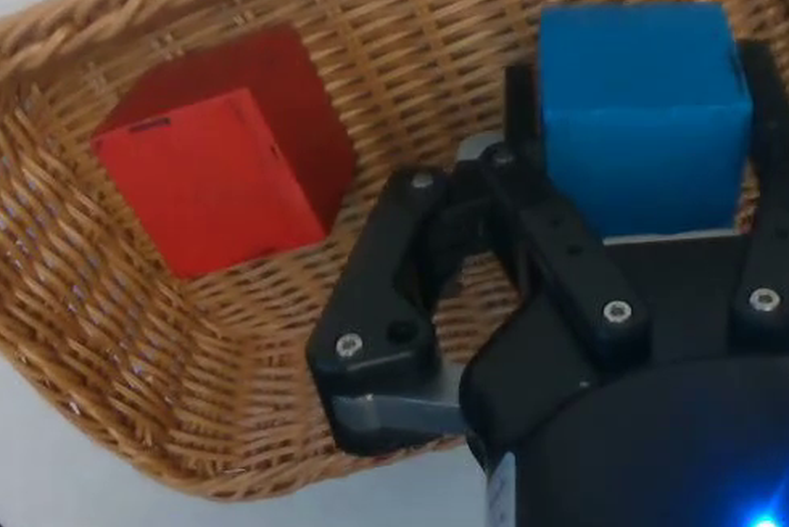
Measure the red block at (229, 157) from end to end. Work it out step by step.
Actual span ~ 6.6 cm
Opposite edges: (131, 205), (332, 107)
Span in pixels = sqrt((332 - 131)**2 + (205 - 107)**2) = 224 px
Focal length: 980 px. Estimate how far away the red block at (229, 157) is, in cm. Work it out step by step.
Depth = focal length * actual span / span in pixels = 980 * 6.6 / 224 = 28.9 cm
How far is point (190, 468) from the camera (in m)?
0.366
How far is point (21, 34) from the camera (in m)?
0.248
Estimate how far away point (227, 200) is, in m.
0.272
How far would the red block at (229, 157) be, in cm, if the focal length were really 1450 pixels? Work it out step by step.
Depth = focal length * actual span / span in pixels = 1450 * 6.6 / 224 = 42.7 cm
